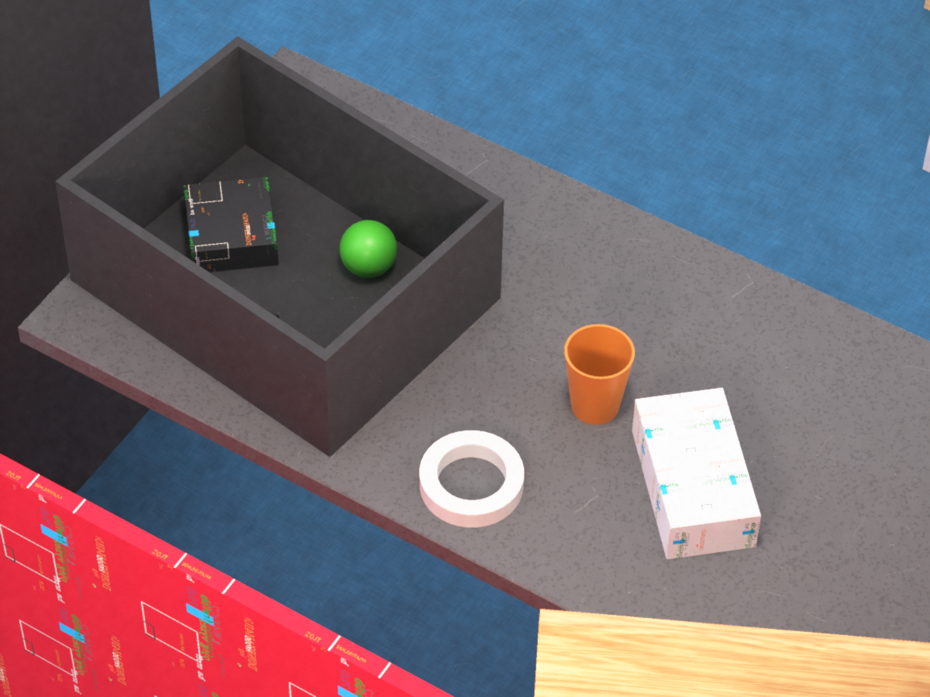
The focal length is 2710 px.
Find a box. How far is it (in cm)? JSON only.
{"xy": [231, 224], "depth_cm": 315.1}
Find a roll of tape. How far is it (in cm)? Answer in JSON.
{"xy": [466, 508], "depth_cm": 292.3}
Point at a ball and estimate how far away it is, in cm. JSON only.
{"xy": [368, 248], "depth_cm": 310.6}
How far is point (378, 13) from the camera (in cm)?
457.6
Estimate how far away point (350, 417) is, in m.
2.983
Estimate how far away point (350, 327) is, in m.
2.892
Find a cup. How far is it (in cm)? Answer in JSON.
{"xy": [597, 371], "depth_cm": 303.9}
